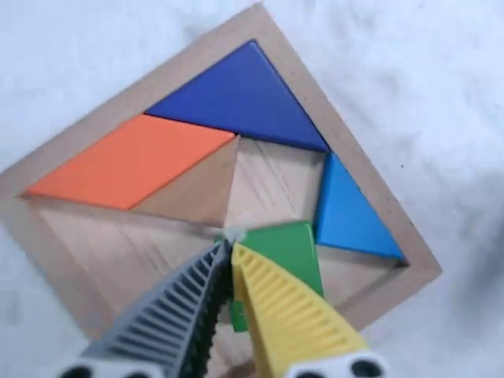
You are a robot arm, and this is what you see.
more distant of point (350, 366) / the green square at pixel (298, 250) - The green square at pixel (298, 250)
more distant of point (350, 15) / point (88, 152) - Point (350, 15)
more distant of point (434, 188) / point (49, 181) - Point (434, 188)
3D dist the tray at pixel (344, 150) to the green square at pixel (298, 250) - 40 mm
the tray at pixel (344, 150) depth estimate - 130 mm
